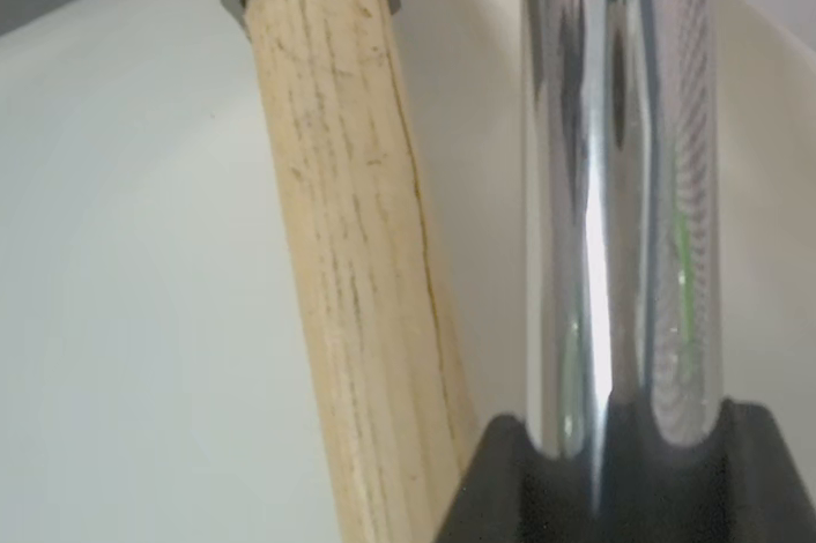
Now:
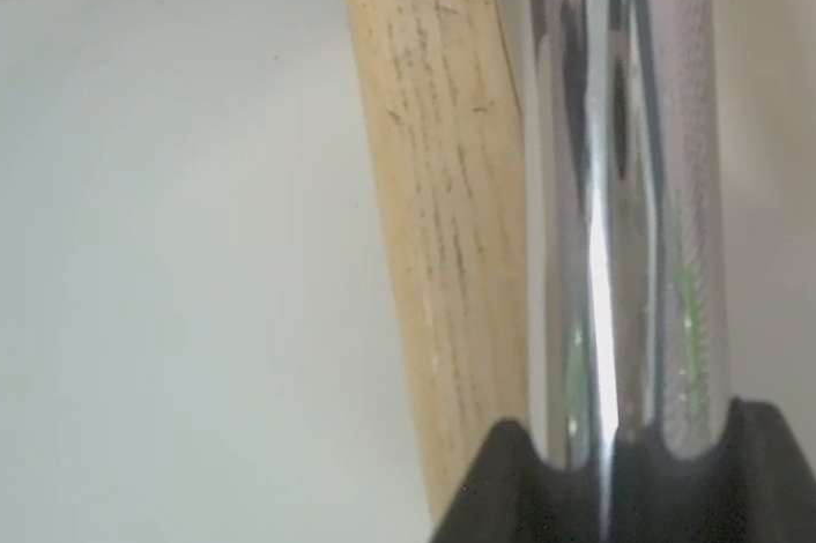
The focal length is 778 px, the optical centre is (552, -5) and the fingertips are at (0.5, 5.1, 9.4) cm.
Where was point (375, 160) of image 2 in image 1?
[284, 212]
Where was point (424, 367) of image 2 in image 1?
[327, 399]
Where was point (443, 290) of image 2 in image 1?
[341, 328]
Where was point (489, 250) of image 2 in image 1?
[383, 288]
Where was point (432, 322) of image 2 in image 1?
[332, 358]
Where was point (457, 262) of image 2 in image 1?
[353, 302]
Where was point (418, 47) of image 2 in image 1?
[317, 109]
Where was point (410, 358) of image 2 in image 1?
[318, 391]
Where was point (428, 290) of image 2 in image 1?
[328, 328]
